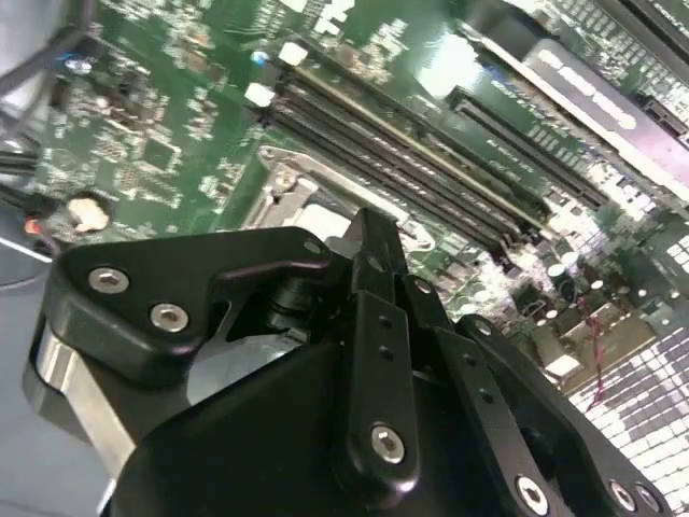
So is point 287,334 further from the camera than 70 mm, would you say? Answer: Yep
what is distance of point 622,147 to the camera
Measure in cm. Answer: 12.5 cm
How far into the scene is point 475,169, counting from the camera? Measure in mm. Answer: 205 mm
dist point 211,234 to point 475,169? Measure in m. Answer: 0.149 m
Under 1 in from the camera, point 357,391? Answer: Nope
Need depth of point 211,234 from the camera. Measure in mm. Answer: 95 mm
